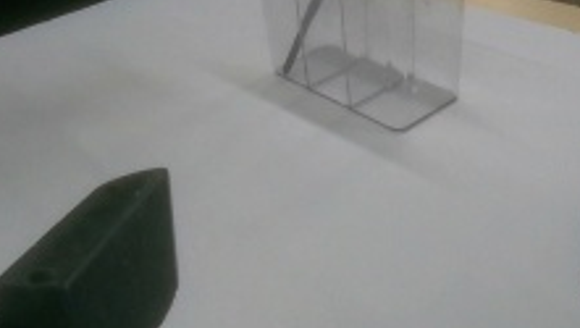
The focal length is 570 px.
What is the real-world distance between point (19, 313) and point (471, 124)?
0.306m

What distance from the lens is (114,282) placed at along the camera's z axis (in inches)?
3.02

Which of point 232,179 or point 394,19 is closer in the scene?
point 394,19

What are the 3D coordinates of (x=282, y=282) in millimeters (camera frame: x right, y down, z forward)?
(-3, 53, 257)

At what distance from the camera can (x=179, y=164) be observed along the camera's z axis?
1.120 ft

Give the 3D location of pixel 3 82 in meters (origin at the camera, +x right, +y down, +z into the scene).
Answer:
(-0.222, -0.063, 0.459)

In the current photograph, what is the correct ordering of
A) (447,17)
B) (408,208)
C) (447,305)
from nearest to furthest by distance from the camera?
(447,305) < (408,208) < (447,17)

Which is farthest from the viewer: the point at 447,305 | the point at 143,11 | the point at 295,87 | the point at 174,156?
the point at 143,11

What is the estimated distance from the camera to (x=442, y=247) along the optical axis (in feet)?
0.852

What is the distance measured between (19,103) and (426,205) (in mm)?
307

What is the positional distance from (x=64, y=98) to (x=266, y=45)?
156 mm

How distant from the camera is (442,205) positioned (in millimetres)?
282

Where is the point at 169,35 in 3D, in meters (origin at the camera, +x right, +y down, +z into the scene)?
(-0.102, -0.110, 0.496)

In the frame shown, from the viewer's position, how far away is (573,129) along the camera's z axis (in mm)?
318

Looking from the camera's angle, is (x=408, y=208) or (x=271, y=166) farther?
(x=271, y=166)

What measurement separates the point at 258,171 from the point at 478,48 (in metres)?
0.200

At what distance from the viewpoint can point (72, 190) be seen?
0.334 meters

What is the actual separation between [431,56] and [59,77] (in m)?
0.290

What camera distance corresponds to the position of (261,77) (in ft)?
1.363

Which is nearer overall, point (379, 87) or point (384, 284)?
point (384, 284)

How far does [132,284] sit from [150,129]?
303 mm

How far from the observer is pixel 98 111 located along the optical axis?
1.323 feet

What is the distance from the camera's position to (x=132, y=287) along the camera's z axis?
0.271ft
